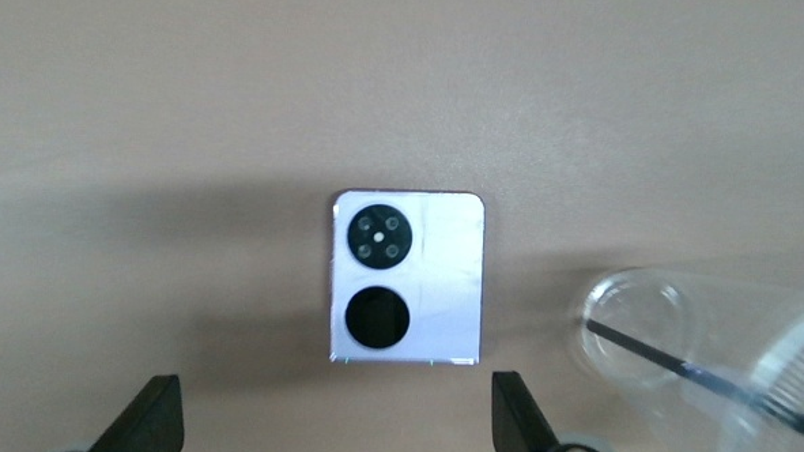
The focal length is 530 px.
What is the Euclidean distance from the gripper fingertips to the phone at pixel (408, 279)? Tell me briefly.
The distance from the fingertips to the phone at pixel (408, 279) is 11.1cm.
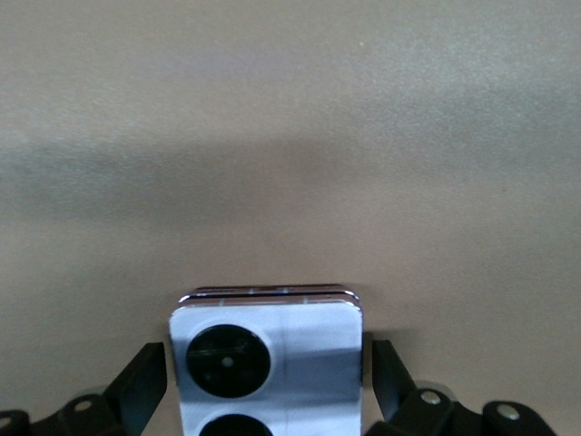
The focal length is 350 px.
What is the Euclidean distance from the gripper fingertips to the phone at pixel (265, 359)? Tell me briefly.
The distance from the fingertips to the phone at pixel (265, 359) is 3.3cm.
